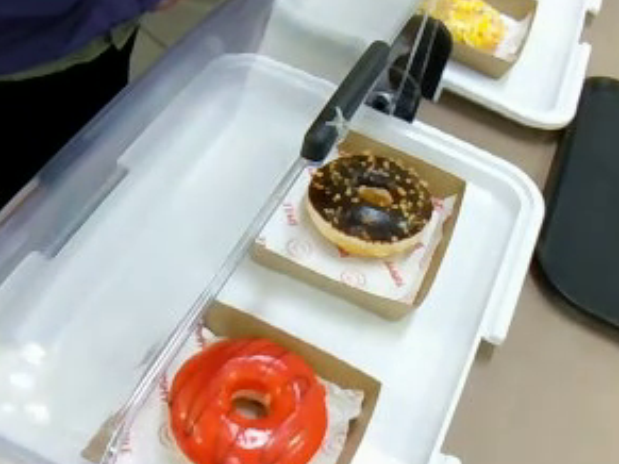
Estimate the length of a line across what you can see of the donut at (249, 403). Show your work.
Physical span ≈ 8.8 cm
Opposite edges: (171, 412), (326, 412)
Span in the image = 326 - 171 = 155 px
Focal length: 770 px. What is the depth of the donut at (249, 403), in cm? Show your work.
Distance from the camera = focal length · physical span / span in the image = 770 · 8.8 / 155 = 43.7 cm
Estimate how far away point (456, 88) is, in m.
0.671
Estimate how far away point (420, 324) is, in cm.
52.8
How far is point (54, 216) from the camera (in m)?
0.489
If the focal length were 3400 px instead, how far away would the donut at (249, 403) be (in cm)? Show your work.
Distance from the camera = focal length · physical span / span in the image = 3400 · 8.8 / 155 = 193.0 cm
